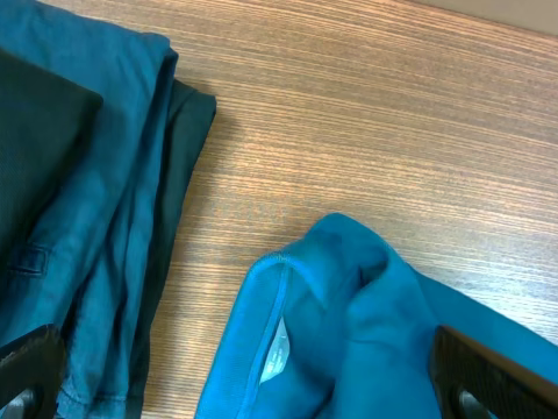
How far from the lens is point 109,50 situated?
0.204 m

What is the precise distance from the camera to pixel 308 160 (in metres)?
0.297

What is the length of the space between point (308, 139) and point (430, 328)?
16.2cm

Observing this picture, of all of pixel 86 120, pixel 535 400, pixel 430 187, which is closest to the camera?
pixel 535 400

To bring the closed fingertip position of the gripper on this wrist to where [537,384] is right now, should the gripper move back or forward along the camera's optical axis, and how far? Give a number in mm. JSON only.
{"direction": "back", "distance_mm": 27}

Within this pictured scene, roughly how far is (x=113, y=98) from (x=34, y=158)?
60 millimetres

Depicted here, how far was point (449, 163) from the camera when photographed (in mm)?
320

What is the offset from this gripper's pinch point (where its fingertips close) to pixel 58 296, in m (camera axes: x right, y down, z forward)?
(-0.099, 0.008, 0.081)

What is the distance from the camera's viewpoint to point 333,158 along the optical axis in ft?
0.987

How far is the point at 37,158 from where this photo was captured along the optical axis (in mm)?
155

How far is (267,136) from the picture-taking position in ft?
0.958

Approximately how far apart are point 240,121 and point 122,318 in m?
0.165

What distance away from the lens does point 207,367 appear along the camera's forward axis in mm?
267

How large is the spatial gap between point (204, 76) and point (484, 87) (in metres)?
0.237

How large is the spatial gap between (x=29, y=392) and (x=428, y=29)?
14.33 inches

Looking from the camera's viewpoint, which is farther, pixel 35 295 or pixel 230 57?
pixel 230 57

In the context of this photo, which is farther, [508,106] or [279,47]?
[508,106]

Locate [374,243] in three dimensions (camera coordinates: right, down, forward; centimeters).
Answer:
(6.9, 2.5, 28.0)

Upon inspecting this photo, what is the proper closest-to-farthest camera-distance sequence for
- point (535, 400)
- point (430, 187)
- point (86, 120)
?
point (535, 400) < point (86, 120) < point (430, 187)

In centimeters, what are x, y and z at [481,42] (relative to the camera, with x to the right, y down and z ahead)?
(17.4, -14.4, 33.7)

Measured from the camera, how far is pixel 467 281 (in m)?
0.313

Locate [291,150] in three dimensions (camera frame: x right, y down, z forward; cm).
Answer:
(0.9, -4.6, 29.5)

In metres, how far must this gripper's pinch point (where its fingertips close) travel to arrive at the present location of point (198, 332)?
0.188

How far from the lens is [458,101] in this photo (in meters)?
0.328

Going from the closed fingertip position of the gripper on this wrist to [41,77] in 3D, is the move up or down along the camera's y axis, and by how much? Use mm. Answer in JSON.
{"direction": "up", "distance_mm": 94}

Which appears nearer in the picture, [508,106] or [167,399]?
[167,399]

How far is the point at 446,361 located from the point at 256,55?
265 mm
